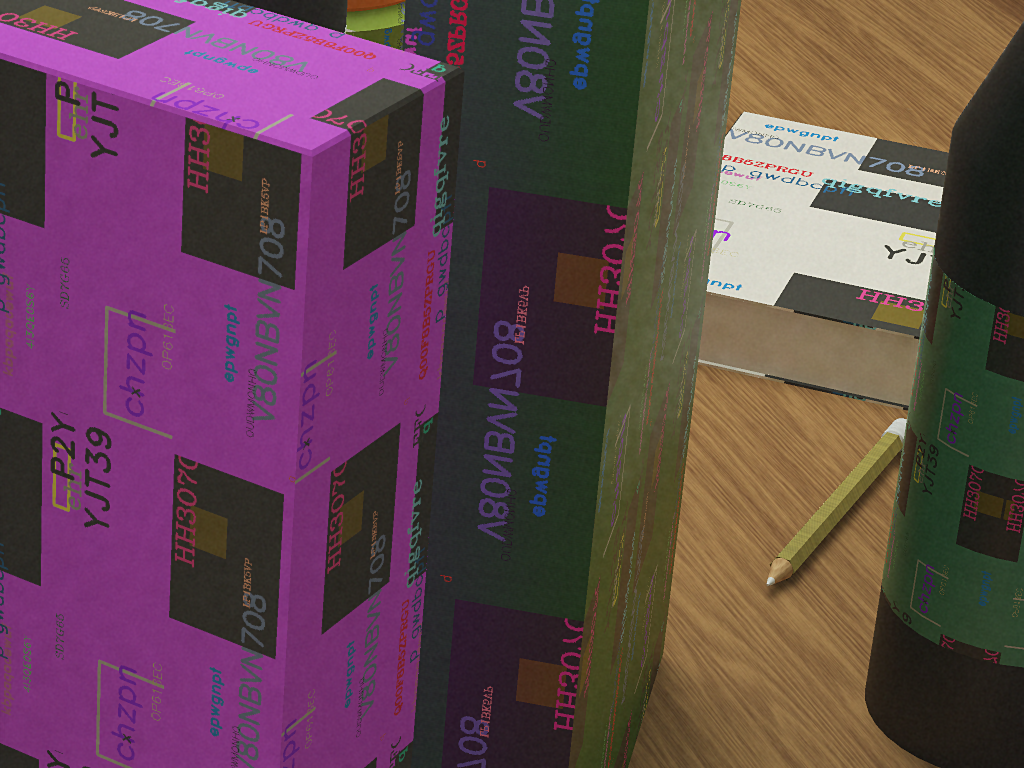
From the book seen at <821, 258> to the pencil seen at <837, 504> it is 0.148 metres.
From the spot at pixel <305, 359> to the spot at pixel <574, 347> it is 0.145 metres.
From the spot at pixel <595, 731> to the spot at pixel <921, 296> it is 0.383 metres.
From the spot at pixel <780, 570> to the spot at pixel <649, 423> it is 0.210 metres.
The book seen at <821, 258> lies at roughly 1.164 metres from the camera.
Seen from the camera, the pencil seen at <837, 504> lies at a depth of 1.045 metres.
